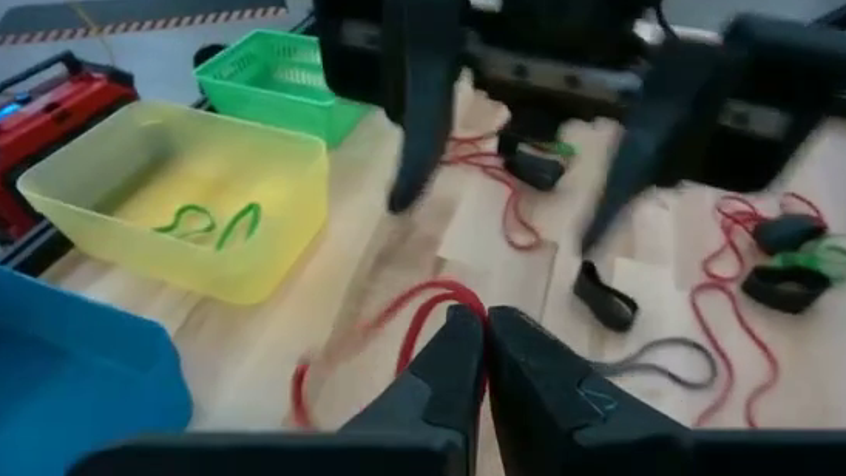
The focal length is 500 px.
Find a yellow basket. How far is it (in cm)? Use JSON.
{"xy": [167, 156], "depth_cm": 44.0}
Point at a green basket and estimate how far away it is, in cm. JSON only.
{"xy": [287, 101], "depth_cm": 44.3}
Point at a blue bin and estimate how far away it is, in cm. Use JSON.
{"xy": [60, 374], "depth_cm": 30.8}
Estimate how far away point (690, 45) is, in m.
0.153
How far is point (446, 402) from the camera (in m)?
0.065
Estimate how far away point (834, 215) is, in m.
0.418
